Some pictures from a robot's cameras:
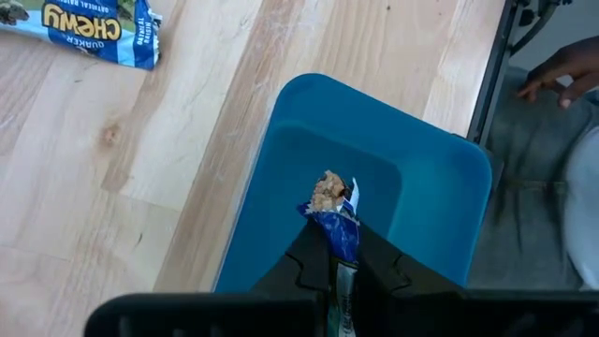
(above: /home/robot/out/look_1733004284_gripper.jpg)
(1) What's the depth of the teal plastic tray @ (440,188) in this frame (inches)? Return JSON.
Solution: {"answer_in": 7.8}
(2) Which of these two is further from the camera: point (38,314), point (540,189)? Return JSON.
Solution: {"answer": "point (540,189)"}
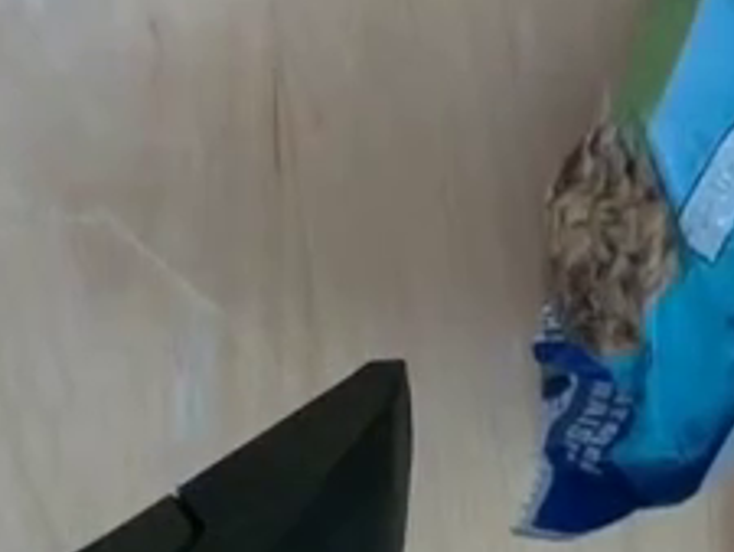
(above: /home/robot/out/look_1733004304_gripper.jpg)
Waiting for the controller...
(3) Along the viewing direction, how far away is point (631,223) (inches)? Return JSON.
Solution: {"answer_in": 3.8}
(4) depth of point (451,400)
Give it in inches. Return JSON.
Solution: {"answer_in": 5.1}
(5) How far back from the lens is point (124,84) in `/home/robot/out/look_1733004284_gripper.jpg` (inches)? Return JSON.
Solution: {"answer_in": 7.3}
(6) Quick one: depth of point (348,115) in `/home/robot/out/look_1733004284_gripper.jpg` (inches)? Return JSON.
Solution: {"answer_in": 7.2}
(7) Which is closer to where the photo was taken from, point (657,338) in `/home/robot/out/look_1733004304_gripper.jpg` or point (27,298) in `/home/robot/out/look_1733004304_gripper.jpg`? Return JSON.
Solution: {"answer": "point (657,338) in `/home/robot/out/look_1733004304_gripper.jpg`"}
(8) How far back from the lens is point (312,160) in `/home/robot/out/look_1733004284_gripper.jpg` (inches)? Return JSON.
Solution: {"answer_in": 8.6}
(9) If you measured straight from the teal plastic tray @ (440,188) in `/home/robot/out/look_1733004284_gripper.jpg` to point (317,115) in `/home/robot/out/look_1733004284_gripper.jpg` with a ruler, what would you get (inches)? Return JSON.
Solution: {"answer_in": 3.7}
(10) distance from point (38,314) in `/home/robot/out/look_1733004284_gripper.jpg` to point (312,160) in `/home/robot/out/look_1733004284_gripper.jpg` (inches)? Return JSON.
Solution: {"answer_in": 7.4}
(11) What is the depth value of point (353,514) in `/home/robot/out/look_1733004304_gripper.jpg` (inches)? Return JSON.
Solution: {"answer_in": 3.4}
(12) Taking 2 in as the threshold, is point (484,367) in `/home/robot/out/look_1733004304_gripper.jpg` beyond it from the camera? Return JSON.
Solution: {"answer": true}
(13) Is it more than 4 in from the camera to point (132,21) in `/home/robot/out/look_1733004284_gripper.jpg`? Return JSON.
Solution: {"answer": true}
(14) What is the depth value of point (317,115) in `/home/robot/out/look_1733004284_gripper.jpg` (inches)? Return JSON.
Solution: {"answer_in": 7.8}
